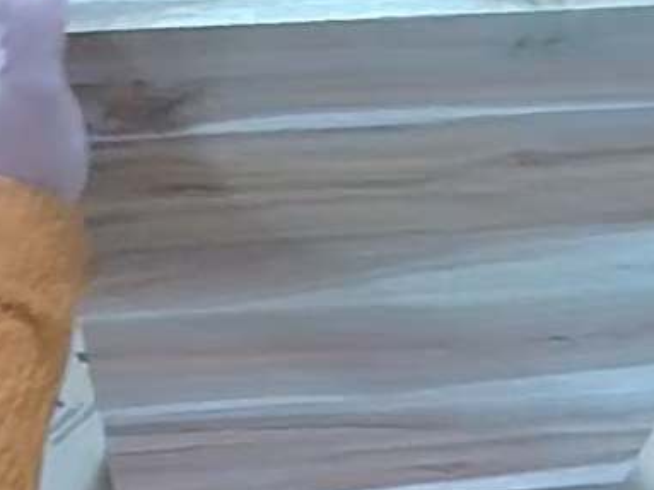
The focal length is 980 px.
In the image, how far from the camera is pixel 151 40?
38.2 centimetres

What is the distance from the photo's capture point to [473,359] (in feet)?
1.89

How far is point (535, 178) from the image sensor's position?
1.541 ft

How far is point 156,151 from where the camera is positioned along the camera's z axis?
41.6cm

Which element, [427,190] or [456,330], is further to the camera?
[456,330]

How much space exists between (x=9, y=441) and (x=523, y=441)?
36.9cm

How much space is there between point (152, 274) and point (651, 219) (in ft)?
0.83

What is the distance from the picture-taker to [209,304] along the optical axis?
518mm

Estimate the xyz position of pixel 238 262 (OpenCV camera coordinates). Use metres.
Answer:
(-0.045, 0.009, 0.492)

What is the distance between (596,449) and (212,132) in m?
0.38

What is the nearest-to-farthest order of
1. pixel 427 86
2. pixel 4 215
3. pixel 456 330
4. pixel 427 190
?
pixel 4 215
pixel 427 86
pixel 427 190
pixel 456 330

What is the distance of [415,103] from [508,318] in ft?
0.55

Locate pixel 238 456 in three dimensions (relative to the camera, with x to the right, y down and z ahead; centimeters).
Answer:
(-5.7, 13.4, 62.1)

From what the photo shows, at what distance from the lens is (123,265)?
0.47 metres

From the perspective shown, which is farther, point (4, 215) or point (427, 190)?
point (427, 190)

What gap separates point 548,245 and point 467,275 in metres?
0.04

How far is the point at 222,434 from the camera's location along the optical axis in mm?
605

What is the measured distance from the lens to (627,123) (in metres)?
0.46

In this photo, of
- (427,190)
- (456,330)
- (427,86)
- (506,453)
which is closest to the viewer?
(427,86)

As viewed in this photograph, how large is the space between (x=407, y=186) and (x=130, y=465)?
267 millimetres

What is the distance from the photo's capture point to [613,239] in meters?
0.52

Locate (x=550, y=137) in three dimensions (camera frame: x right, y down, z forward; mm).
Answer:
(102, -49, 451)

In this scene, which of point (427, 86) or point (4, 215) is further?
point (427, 86)
